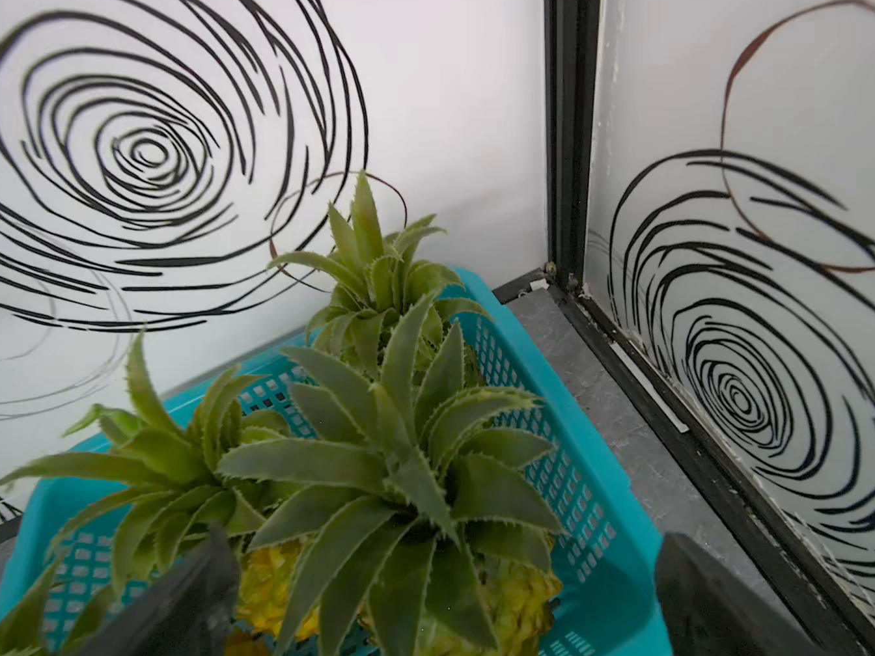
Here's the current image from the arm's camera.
Measured left/right from the fingertips, the teal basket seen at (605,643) sits 7 cm to the right.
The approach depth from the fingertips to the teal basket is about 5 cm.
The pineapple seen at (423,518) lies ahead of the gripper tips, along the gripper axis, by 3 cm.
In the gripper's frame, the teal basket sits relative to its pointing line, up or down, at 13 cm down.
